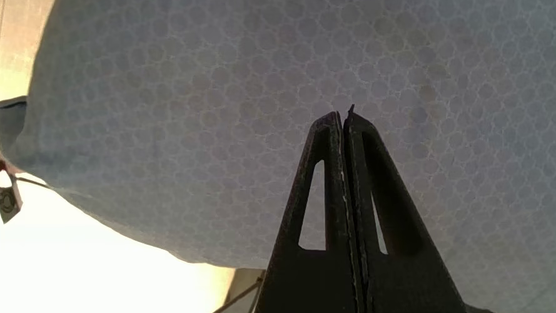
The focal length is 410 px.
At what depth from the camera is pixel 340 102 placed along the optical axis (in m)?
0.138

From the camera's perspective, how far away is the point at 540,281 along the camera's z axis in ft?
0.608

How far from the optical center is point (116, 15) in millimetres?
144

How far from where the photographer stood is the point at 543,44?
0.137m

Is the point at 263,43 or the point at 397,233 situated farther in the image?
the point at 263,43

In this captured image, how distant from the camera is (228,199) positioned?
171mm

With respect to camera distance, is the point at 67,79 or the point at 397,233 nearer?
the point at 397,233

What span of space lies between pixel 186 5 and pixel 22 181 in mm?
665

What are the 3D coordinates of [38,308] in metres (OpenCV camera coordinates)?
(-0.427, 0.271, 0.765)

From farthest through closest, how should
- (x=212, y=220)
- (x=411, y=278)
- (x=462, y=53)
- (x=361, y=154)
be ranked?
(x=212, y=220) → (x=462, y=53) → (x=361, y=154) → (x=411, y=278)

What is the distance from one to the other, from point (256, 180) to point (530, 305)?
0.509 ft

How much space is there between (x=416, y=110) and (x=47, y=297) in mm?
813

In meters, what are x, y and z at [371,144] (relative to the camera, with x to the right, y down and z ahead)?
(0.023, -0.003, 0.099)

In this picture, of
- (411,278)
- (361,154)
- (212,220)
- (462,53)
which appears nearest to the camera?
(411,278)

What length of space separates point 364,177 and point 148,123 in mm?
98

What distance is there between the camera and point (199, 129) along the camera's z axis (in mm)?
155

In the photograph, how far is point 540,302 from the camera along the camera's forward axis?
0.646 feet

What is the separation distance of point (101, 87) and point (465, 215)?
5.87 inches

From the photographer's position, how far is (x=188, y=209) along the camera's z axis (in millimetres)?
178

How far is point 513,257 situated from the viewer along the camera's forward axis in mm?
174

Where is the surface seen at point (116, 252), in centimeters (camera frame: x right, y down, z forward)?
(-28.1, 16.7, 73.6)

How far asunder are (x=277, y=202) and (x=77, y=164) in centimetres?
8.6

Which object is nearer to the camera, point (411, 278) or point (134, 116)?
point (411, 278)
